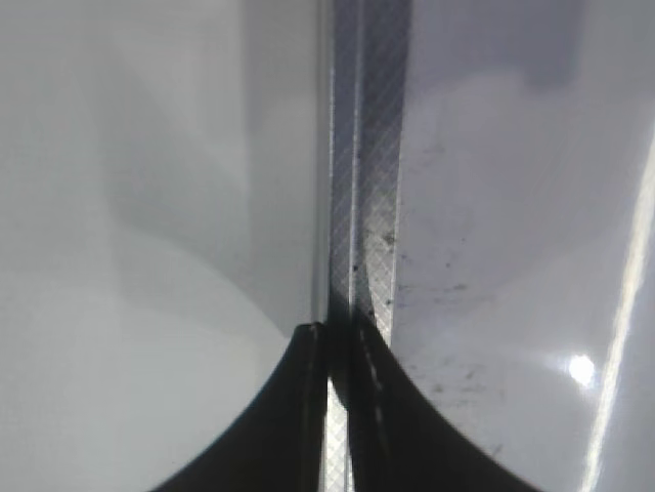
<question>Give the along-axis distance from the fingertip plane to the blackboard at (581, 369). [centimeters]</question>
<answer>1.1 cm</answer>
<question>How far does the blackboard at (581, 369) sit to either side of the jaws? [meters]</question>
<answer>0.065 m right</answer>
